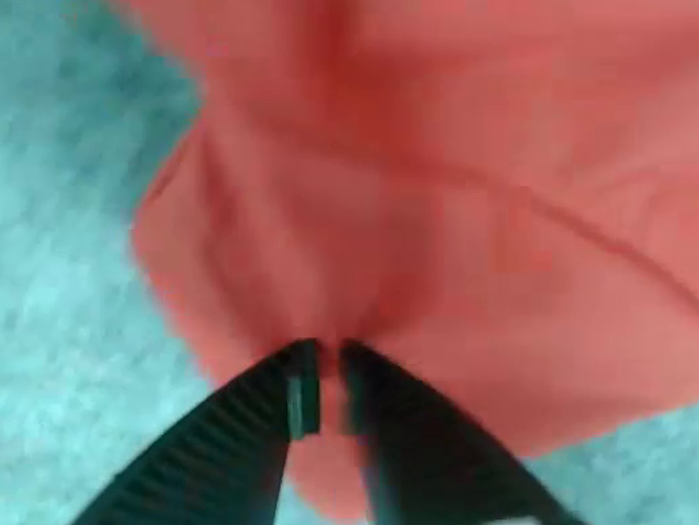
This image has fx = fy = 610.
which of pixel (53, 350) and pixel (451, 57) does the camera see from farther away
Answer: pixel (53, 350)
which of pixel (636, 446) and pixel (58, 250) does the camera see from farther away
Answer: pixel (636, 446)
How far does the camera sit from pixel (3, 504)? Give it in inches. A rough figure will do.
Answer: 6
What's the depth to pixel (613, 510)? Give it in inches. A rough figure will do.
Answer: 7
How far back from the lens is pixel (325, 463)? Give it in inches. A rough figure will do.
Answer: 6
